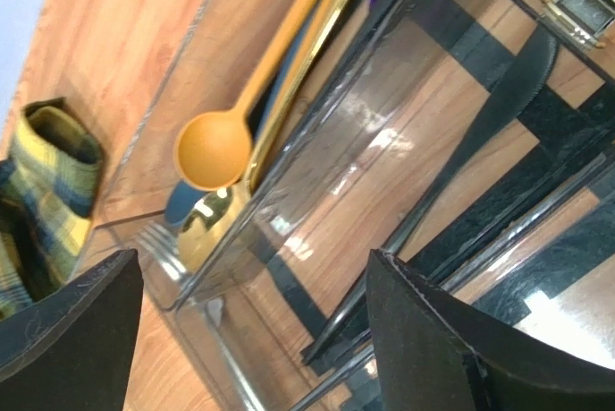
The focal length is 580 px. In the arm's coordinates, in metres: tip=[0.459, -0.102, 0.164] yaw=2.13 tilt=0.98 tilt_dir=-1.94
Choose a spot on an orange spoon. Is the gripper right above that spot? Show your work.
Orange spoon: pixel (214, 140)
Where the gripper would land: (469, 199)
Error right in the image ≈ -0.131 m
Error up in the image ≈ 0.023 m
Image right, in the arm's axes = (cos(yaw), sin(yaw)) = (cos(2.13), sin(2.13)) = (-0.531, 0.848)
Image up, in the arm's axes = (-sin(yaw), cos(yaw)) = (-0.848, -0.531)
Move = error right * image right + error up * image up = -0.131 * (-0.531, 0.848) + 0.023 * (-0.848, -0.531) = (0.050, -0.123) m
Target = tip + move = (0.459, -0.102) + (0.050, -0.123) = (0.509, -0.225) m
Length of the move = sqrt(0.050^2 + (-0.123)^2) = 0.133 m
Lined up (within 0.02 m)? 0.133 >= 0.02, so no
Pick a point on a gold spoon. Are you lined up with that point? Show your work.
Gold spoon: pixel (214, 213)
Where the gripper would land: (469, 199)
Error right in the image ≈ -0.122 m
Error up in the image ≈ -0.014 m
Image right, in the arm's axes = (cos(yaw), sin(yaw)) = (cos(2.13), sin(2.13)) = (-0.531, 0.848)
Image up, in the arm's axes = (-sin(yaw), cos(yaw)) = (-0.848, -0.531)
Move = error right * image right + error up * image up = -0.122 * (-0.531, 0.848) + (-0.014) * (-0.848, -0.531) = (0.077, -0.096) m
Target = tip + move = (0.459, -0.102) + (0.077, -0.096) = (0.536, -0.198) m
Length of the move = sqrt(0.077^2 + (-0.096)^2) = 0.123 m
Lined up (within 0.02 m)? 0.123 >= 0.02, so no
